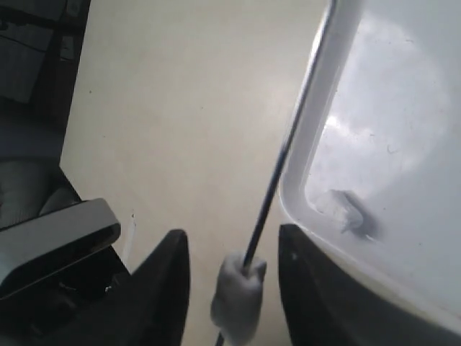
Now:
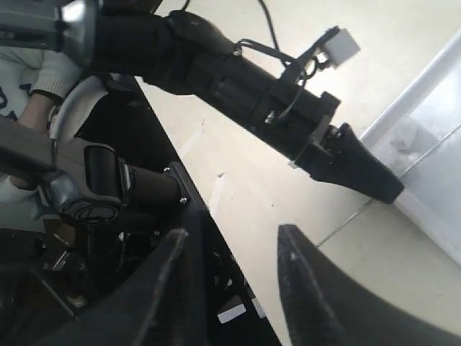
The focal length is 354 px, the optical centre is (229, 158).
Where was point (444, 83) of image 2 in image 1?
[348, 63]
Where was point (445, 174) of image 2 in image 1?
[401, 193]
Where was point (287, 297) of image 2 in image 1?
on the gripper
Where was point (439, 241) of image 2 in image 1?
[436, 309]
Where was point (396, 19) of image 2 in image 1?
[267, 10]
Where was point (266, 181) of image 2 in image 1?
[207, 268]
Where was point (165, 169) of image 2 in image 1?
[105, 287]
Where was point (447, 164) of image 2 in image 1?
[398, 177]
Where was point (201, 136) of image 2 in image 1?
[134, 229]
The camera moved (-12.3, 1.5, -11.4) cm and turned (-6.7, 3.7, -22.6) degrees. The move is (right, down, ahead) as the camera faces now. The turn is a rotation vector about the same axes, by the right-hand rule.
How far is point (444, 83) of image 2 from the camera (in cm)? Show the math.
Match in image 1: (348, 63)
Lens distortion: small
Corrected for the turn = (348, 63) rotated by (6.7, -3.7, 22.6) degrees = (362, 71)
Disparity in x = 362 - 444 = -82 px
Pixels from centre = 362 - 229 = 133 px
Depth = (focal length × move right - pixels from centre × move ahead) / disparity = (354 × (-12.3) - 133 × (-11.4)) / (-82) = (-4354.2 - (-1516.2)) / (-82) = -2838 / (-82) = 34.6 cm
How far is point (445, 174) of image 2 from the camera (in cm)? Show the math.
Match in image 1: (401, 193)
Lens distortion: small
Corrected for the turn = (401, 193) rotated by (6.7, -3.7, 22.6) degrees = (354, 209)
Disparity in x = 354 - 445 = -91 px
Pixels from centre = 354 - 229 = 125 px
Depth = (focal length × move right - pixels from centre × move ahead) / disparity = (354 × (-12.3) - 125 × (-11.4)) / (-91) = (-4354.2 - (-1425)) / (-91) = -2929.2 / (-91) = 32.2 cm
